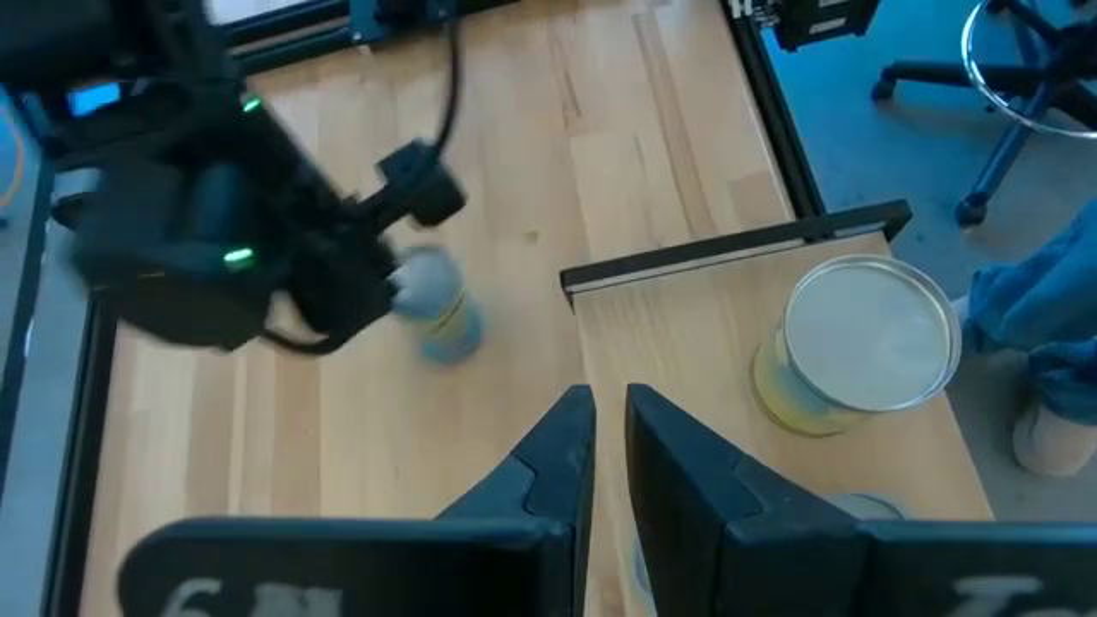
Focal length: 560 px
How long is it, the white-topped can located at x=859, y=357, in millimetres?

~104 mm.

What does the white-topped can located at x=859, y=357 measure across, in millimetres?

~68 mm.

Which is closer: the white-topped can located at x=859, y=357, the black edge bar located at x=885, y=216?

The white-topped can.

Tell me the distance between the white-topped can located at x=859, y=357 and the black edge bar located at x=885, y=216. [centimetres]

~13.4 cm.

